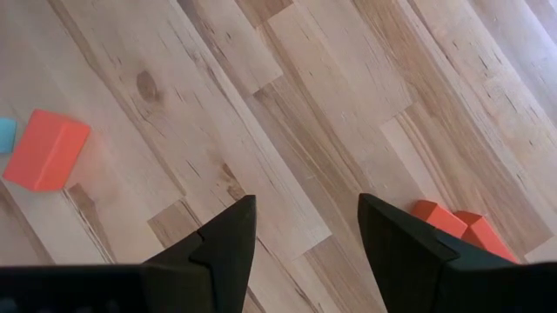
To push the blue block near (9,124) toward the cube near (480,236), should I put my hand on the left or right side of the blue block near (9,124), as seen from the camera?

left

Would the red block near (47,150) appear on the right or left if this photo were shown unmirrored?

left

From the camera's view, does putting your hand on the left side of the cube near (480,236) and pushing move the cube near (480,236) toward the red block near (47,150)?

no

